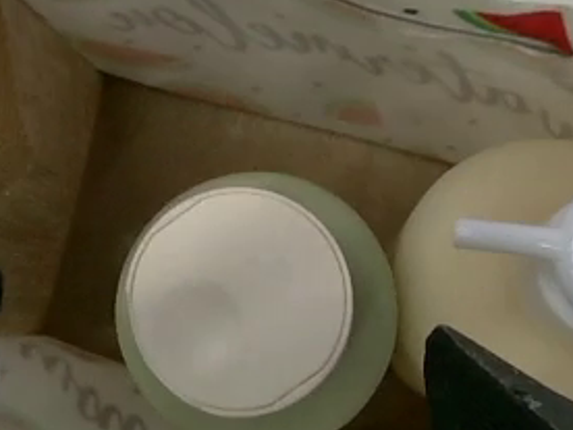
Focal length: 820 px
Distance (point (370, 383), point (551, 233)) (cm): 6.1
point (364, 144) depth from viewpoint (cm): 32.9
estimated depth of point (551, 233) (cm): 15.6
lens-to-point (3, 158) distance (cm): 20.0
point (370, 383) distance to camera (cm): 19.4
point (86, 312) distance to camera (cm): 32.2
point (156, 399) z distance from camera (cm): 19.1
